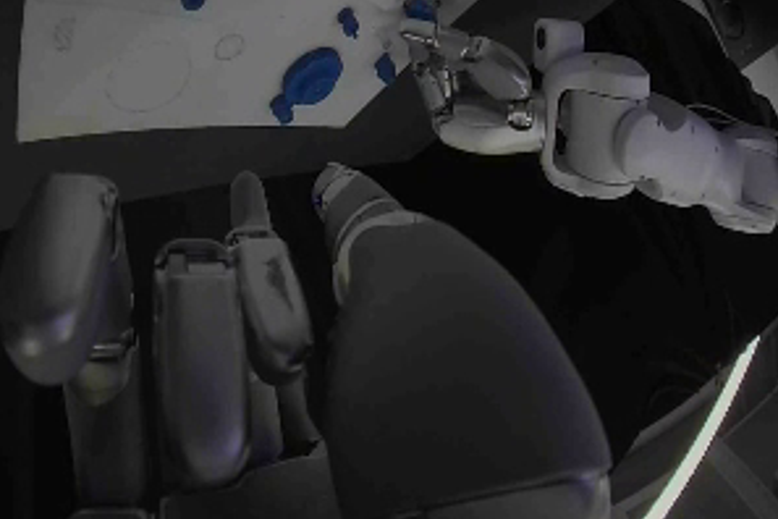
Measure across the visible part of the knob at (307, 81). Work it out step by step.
True span: about 5.6 cm
Opposite edges: (287, 95), (339, 60)
Span in the image = sqrt((339 - 287)^2 + (95 - 60)^2) = 63 px
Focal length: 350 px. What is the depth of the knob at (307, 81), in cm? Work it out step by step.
Depth = focal length * true span / span in the image = 350 * 5.6 / 63 = 31.1 cm
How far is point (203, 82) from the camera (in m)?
0.255
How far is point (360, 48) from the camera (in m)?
0.330
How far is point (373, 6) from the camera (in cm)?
27.8
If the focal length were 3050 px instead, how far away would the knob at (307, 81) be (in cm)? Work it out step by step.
Depth = focal length * true span / span in the image = 3050 * 5.6 / 63 = 271.1 cm
